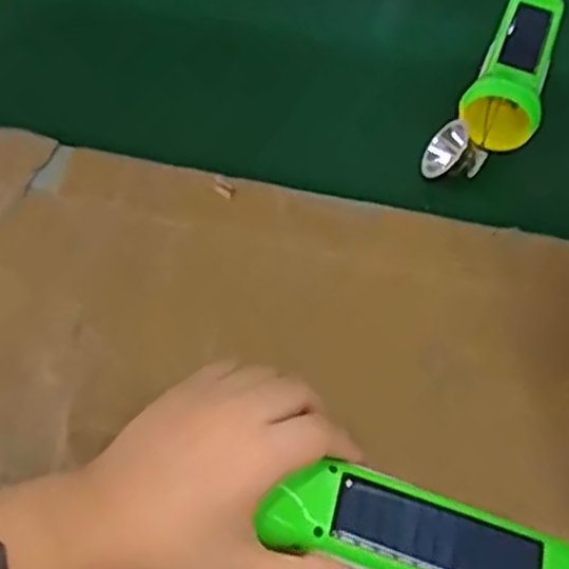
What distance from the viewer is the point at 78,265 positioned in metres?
0.45

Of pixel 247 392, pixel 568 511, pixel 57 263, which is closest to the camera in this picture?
pixel 247 392

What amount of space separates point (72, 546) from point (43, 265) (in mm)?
185

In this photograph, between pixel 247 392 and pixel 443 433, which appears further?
pixel 443 433

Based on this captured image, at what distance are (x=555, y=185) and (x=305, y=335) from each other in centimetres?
78.7

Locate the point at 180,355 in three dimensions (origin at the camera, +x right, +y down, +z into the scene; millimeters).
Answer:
(-59, 39, 432)

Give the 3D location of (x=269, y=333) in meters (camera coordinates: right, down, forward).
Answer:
(-0.009, 0.027, 0.443)

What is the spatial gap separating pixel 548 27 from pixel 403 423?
0.33 meters

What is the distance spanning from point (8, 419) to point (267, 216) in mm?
191

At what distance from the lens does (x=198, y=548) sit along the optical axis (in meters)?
0.33

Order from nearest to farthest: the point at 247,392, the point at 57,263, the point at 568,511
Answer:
the point at 247,392
the point at 568,511
the point at 57,263

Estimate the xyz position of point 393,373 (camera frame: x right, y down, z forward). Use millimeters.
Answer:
(60, 48, 437)

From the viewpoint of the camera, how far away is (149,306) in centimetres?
44.4

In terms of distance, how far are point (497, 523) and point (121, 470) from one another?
171 millimetres

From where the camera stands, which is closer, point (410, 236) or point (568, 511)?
point (568, 511)

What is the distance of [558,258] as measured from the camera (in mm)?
474

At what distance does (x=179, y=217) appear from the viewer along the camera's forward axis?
0.47m

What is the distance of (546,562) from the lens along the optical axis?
1.189 ft

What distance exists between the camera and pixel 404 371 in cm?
43.8

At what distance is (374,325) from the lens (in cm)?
44.8

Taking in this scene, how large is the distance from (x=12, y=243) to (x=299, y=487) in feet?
0.76

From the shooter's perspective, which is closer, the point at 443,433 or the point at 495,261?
the point at 443,433

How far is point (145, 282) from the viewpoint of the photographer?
452 mm
